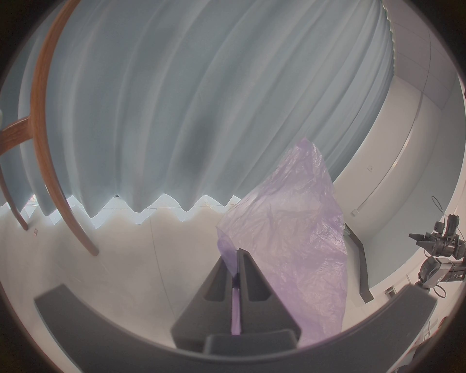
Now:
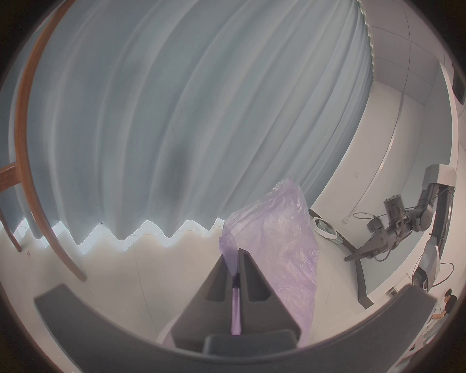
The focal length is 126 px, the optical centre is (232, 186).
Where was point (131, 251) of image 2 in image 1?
[147, 224]
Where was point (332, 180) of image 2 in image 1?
[345, 171]
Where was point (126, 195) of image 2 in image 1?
[147, 164]
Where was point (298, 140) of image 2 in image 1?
[318, 123]
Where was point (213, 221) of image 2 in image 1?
[228, 198]
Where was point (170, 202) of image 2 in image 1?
[191, 174]
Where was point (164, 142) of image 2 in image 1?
[190, 111]
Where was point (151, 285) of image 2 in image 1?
[166, 258]
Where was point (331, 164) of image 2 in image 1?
[346, 153]
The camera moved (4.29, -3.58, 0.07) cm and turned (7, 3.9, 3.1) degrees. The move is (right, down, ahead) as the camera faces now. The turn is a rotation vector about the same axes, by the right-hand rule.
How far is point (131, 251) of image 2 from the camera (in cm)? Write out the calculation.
Match in image 1: (147, 224)
Lens distortion: too large to triangulate
Depth: about 35.1 cm
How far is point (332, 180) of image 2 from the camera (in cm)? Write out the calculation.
Match in image 1: (345, 171)
Lens distortion: too large to triangulate
Depth: about 147.6 cm
